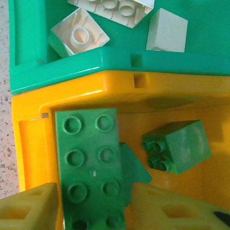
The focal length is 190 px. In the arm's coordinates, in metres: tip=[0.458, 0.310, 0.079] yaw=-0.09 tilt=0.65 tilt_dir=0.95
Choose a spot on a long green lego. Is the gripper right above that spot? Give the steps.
Long green lego: at (88, 158)
Going straight down, the gripper lands at: (94, 192)
Offset right in the image ≈ -0.004 m
Offset up in the image ≈ 0.017 m
Image right, in the arm's axes = (cos(yaw), sin(yaw)) = (cos(-0.09), sin(-0.09)) = (0.996, -0.090)
Image up, in the arm's axes = (-sin(yaw), cos(yaw)) = (0.090, 0.996)
Move = offset right × image right + offset up × image up = -0.004 × (0.996, -0.090) + 0.017 × (0.090, 0.996) = (-0.002, 0.017) m
New position = tip + move = (0.458, 0.310) + (-0.002, 0.017) = (0.456, 0.327) m
Distance to move = √((-0.002)² + 0.017²) = 0.017 m
Lined up (within 0.02 m)? 0.017 < 0.02, so yes
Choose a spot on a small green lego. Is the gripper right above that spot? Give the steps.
Small green lego: at (175, 145)
Going straight down, the gripper lands at: (94, 192)
Offset right in the image ≈ 0.076 m
Offset up in the image ≈ 0.020 m
Image right, in the arm's axes = (cos(yaw), sin(yaw)) = (cos(-0.09), sin(-0.09)) = (0.996, -0.090)
Image up, in the arm's axes = (-sin(yaw), cos(yaw)) = (0.090, 0.996)
Move = offset right × image right + offset up × image up = 0.076 × (0.996, -0.090) + 0.020 × (0.090, 0.996) = (0.077, 0.013) m
New position = tip + move = (0.458, 0.310) + (0.077, 0.013) = (0.535, 0.323) m
Distance to move = √(0.077² + 0.013²) = 0.078 m
Lined up (within 0.02 m)? 0.078 ≥ 0.02, so no
